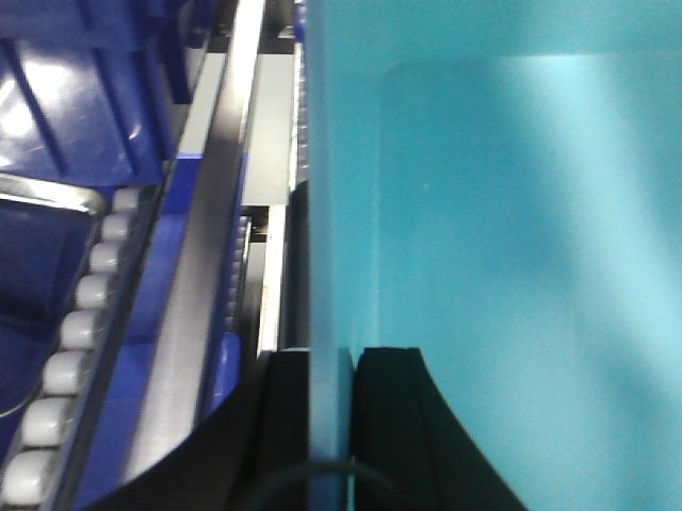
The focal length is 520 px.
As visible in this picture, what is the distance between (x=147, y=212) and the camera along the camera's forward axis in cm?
45.4

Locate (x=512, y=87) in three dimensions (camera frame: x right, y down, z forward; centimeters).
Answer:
(7.4, -5.8, 21.3)

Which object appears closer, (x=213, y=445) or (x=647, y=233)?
(x=213, y=445)

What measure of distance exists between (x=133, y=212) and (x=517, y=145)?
33.8 centimetres

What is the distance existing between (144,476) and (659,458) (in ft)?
0.580

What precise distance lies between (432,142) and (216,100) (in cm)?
39.0

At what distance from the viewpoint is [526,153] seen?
0.679 ft

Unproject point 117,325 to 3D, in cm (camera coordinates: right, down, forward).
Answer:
(-17.3, 7.8, 43.8)

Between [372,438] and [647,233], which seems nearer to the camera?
[372,438]

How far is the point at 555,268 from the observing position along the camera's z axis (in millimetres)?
197

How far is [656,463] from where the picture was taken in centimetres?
17.6

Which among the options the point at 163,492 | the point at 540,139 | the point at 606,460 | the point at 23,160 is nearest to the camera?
the point at 163,492

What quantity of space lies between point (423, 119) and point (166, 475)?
16.9 cm

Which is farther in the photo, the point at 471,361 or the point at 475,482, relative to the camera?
the point at 471,361

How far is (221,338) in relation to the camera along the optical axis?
1.283 feet

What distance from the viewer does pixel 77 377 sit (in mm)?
403

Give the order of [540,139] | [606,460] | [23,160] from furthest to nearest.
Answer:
[23,160] > [540,139] > [606,460]

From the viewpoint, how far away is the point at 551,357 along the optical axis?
7.46 inches

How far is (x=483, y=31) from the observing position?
203mm

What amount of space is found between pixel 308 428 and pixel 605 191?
0.555ft

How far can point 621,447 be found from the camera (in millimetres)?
178

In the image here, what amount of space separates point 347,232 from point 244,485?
6.3 centimetres

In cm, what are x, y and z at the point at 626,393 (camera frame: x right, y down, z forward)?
(10.5, 5.7, 18.6)
